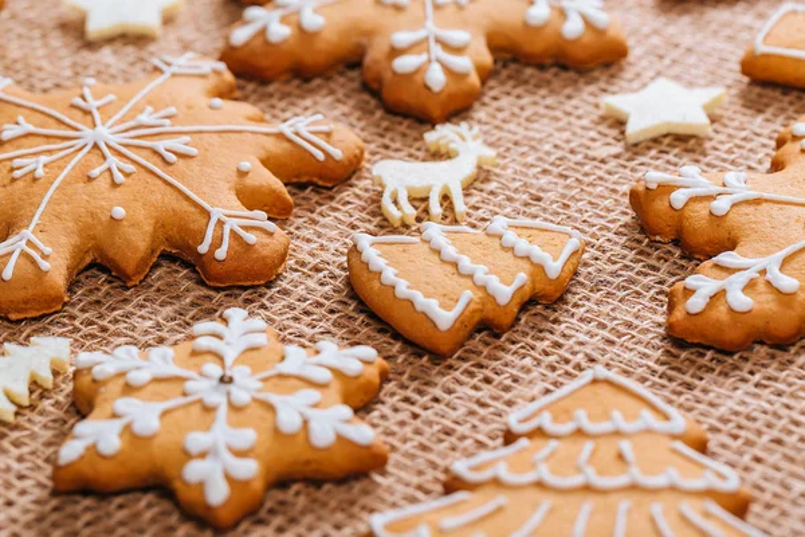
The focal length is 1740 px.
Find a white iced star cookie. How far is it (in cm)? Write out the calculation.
Pixel: (664, 110)
Endpoints: (604, 113), (726, 100)
Span in the image = sqrt((726 - 604)^2 + (113 - 100)^2) = 123 px
Actual span ≈ 3.1 cm
Depth = focal length * actual span / span in the image = 1740 * 3.1 / 123 = 43.9 cm
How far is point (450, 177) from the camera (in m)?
0.42
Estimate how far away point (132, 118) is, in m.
0.42
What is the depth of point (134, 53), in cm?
47.3
